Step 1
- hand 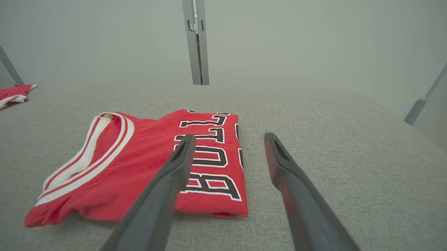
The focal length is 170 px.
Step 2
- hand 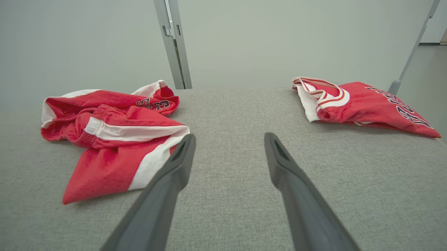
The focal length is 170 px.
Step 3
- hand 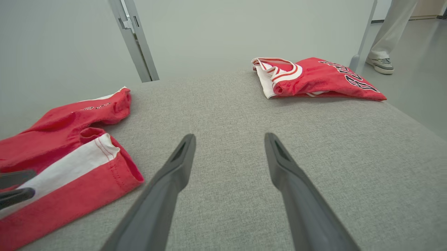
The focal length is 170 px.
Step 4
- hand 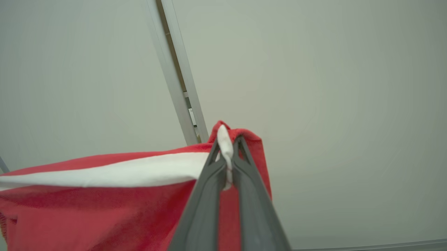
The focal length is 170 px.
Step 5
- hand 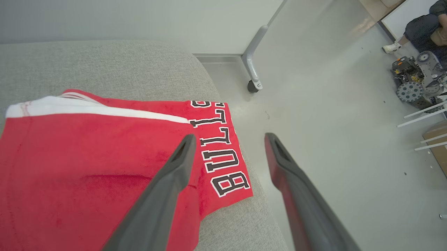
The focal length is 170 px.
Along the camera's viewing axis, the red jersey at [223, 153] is 25 centimetres out.
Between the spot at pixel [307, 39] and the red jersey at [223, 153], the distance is 154 centimetres.
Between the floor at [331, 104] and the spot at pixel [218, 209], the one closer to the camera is the spot at pixel [218, 209].
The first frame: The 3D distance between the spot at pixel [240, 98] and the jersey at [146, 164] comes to 25 centimetres.
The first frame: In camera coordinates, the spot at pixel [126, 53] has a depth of 76 centimetres.
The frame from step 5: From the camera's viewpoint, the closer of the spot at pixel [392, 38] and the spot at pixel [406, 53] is the spot at pixel [406, 53].
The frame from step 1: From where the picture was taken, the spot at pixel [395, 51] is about 63 centimetres away.
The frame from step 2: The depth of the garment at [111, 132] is 23 centimetres.
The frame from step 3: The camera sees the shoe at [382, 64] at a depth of 120 centimetres.
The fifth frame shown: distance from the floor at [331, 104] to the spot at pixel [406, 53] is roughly 189 centimetres
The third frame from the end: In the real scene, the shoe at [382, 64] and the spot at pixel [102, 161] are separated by 171 centimetres, point to point.
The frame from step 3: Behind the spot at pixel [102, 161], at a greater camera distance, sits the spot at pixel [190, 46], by 51 centimetres.
